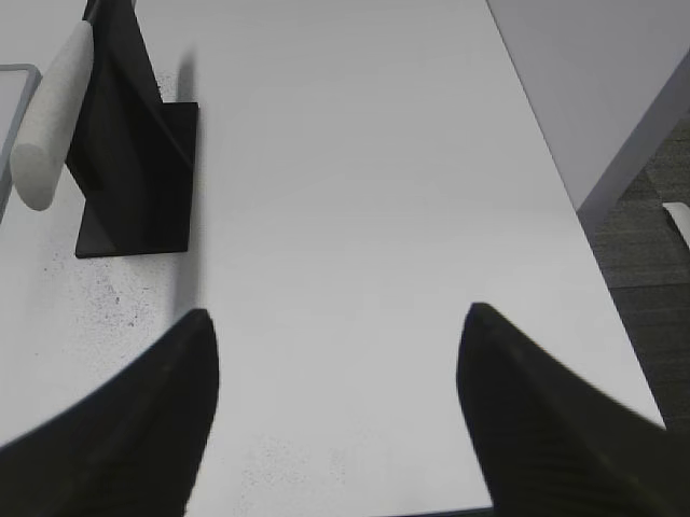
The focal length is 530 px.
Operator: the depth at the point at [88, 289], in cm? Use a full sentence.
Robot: Seen from the camera, the point at [88, 289] lies at a depth of 37.0 centimetres.
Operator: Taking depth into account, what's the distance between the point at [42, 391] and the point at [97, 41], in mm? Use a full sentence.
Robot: A string stretched from the point at [42, 391] to the point at [97, 41] would measure 218 millimetres.
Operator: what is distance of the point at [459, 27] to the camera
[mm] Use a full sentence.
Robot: The depth of the point at [459, 27] is 551 millimetres.
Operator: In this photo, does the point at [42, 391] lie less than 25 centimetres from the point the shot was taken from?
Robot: no
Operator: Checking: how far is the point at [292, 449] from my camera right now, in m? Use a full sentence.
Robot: The point at [292, 449] appears at a camera distance of 0.318 metres.
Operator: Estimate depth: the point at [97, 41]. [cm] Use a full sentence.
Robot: The point at [97, 41] is at a depth of 32.6 centimetres.
